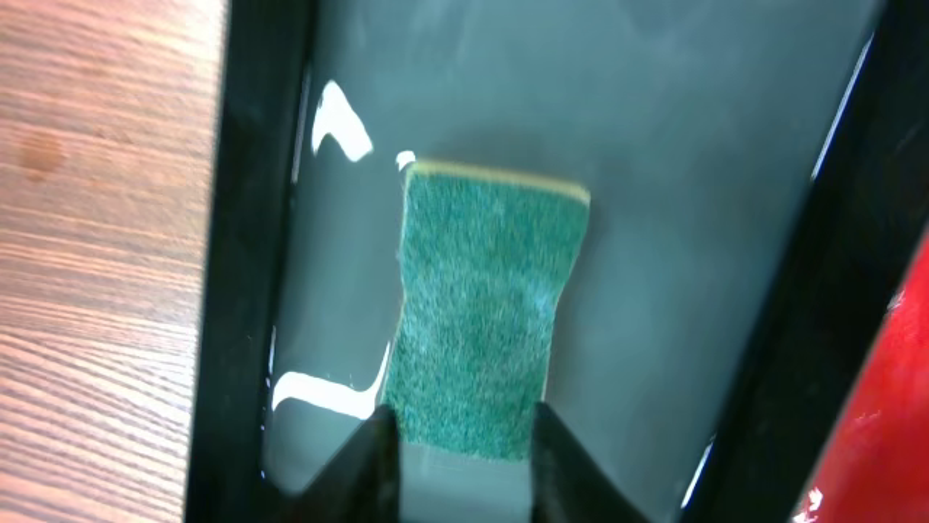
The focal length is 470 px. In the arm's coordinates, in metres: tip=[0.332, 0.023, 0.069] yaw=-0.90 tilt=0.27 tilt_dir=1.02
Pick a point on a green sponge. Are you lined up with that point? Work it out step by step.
Green sponge: pixel (495, 223)
Where the gripper would land: (477, 338)
Gap right in the picture ≈ 0.004 m
Gap up in the picture ≈ 0.036 m
Picture right, in the arm's axes = (cos(yaw), sin(yaw)) = (cos(-0.90), sin(-0.90)) = (0.622, -0.783)
Picture up, in the arm's axes = (-sin(yaw), cos(yaw)) = (0.783, 0.622)
Move = gap right × picture right + gap up × picture up = 0.004 × (0.622, -0.783) + 0.036 × (0.783, 0.622) = (0.031, 0.019) m
Goal = tip + move = (0.332, 0.023) + (0.031, 0.019) = (0.363, 0.042) m
Length of the move = √(0.031² + 0.019²) = 0.036 m
Lined up (within 0.02 m)? 0.036 ≥ 0.02, so no
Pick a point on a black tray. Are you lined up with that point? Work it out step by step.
Black tray: pixel (862, 217)
Where the gripper would land: (477, 338)
Gap right in the picture ≈ 0.109 m
Gap up in the picture ≈ 0.040 m
Picture right, in the arm's axes = (cos(yaw), sin(yaw)) = (cos(-0.90), sin(-0.90)) = (0.622, -0.783)
Picture up, in the arm's axes = (-sin(yaw), cos(yaw)) = (0.783, 0.622)
Move = gap right × picture right + gap up × picture up = 0.109 × (0.622, -0.783) + 0.040 × (0.783, 0.622) = (0.099, -0.060) m
Goal = tip + move = (0.332, 0.023) + (0.099, -0.060) = (0.431, -0.037) m
Length of the move = √(0.099² + (-0.060)²) = 0.116 m
Lined up (within 0.02 m)? 0.116 ≥ 0.02, so no
